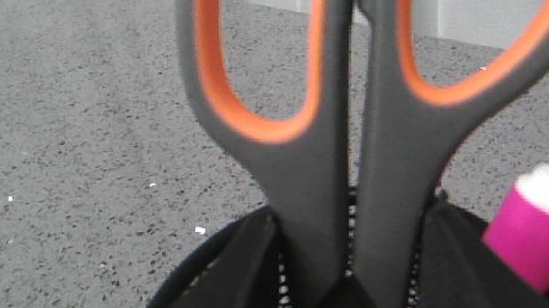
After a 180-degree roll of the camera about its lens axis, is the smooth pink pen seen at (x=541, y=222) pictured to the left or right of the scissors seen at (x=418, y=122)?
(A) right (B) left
B

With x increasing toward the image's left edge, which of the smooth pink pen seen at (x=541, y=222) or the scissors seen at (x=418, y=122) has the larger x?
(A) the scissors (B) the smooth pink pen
A

